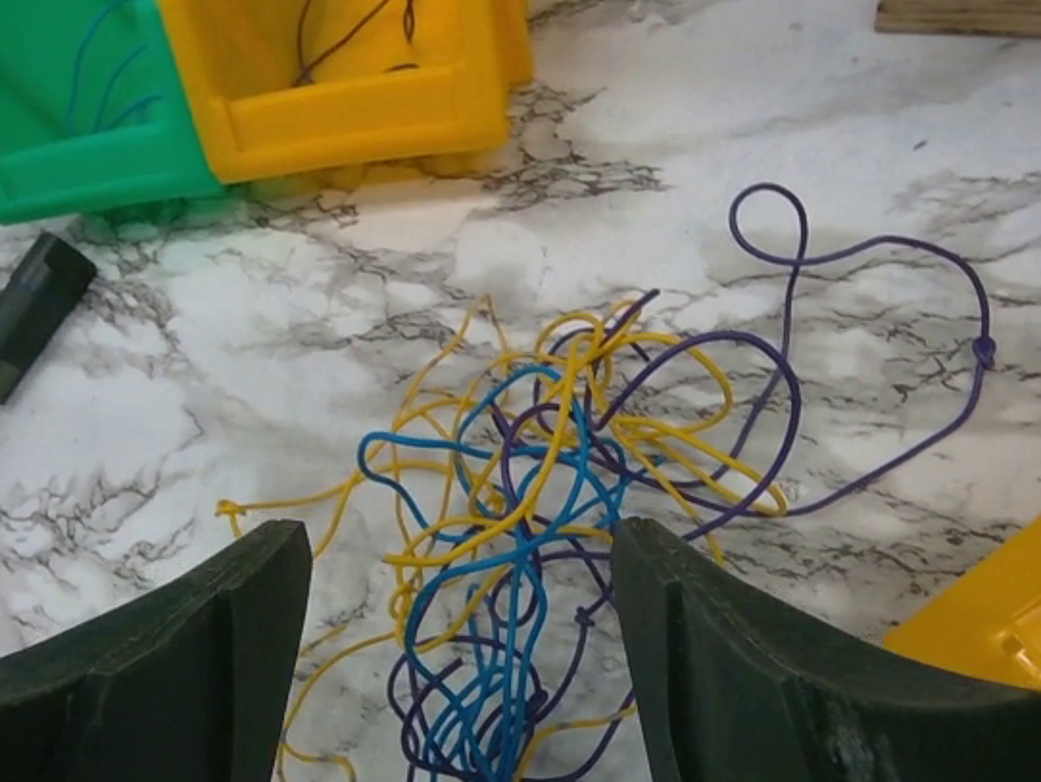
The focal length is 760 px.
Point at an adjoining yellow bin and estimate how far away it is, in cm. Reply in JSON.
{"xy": [388, 98], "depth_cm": 26.6}
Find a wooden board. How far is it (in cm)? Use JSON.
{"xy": [990, 4], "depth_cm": 24.2}
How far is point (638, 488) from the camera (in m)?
0.225
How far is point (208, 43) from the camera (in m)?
0.278
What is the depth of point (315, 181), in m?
0.322
